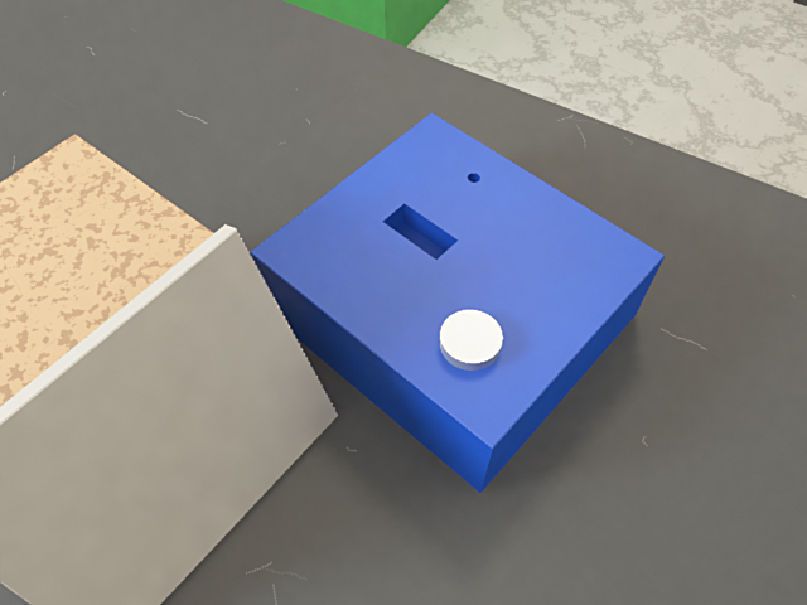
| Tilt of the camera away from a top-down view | 34 deg |
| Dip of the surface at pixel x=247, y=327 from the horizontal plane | 69 deg |
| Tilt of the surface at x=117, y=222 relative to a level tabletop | 0 deg |
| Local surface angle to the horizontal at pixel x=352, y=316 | 0 deg |
